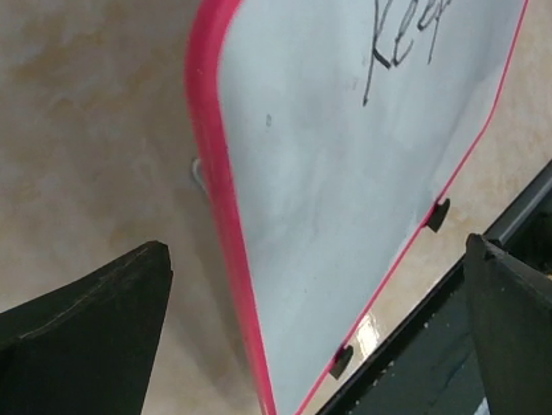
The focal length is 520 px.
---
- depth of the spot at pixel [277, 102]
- Approximately 14.6 cm.
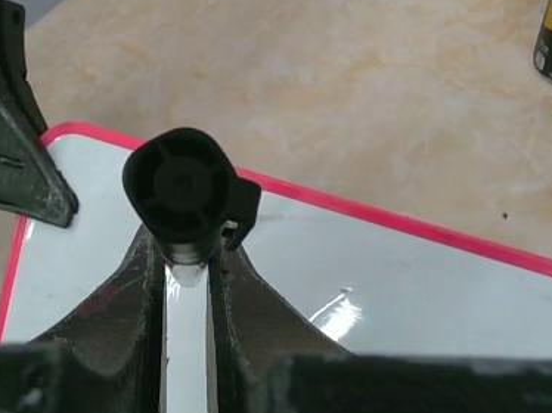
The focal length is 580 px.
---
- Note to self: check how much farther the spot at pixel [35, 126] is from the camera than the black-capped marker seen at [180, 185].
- I'd say 20.3 cm.
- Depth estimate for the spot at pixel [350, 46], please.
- About 53.3 cm.
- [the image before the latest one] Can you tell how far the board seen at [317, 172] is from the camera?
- 18.9 cm or so.
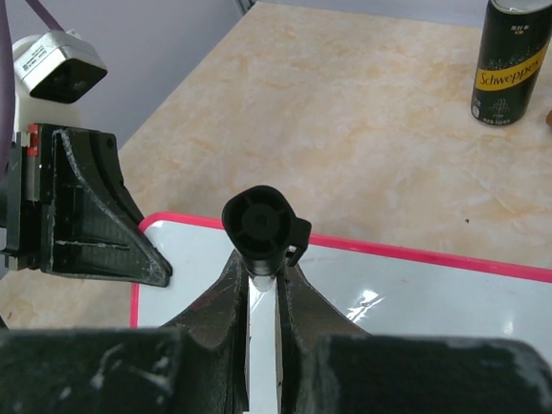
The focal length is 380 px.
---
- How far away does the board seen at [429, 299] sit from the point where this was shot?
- It's 19.5 cm away.
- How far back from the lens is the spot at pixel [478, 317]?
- Roughly 18.6 cm.
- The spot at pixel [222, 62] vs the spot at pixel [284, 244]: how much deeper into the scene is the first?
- About 60.2 cm.
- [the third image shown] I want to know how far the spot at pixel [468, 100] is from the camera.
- Close to 45.5 cm.
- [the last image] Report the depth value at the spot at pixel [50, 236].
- Around 25.6 cm.
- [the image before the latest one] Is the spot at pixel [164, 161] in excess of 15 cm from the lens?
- No.
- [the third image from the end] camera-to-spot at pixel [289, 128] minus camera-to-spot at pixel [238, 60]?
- Around 3.4 cm deeper.
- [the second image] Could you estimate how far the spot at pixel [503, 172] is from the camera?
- About 44.1 cm from the camera.
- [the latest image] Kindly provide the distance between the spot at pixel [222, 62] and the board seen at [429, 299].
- approx 60.4 cm
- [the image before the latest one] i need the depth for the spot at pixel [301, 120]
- About 49.8 cm.
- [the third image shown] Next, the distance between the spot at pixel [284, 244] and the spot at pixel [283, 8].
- Close to 73.6 cm.
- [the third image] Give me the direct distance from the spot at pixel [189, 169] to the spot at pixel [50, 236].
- The distance is about 31.8 cm.
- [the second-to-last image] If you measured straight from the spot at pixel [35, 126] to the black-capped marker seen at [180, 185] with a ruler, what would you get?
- roughly 23.4 cm
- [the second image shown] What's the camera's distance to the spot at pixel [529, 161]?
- Roughly 44.1 cm from the viewpoint.
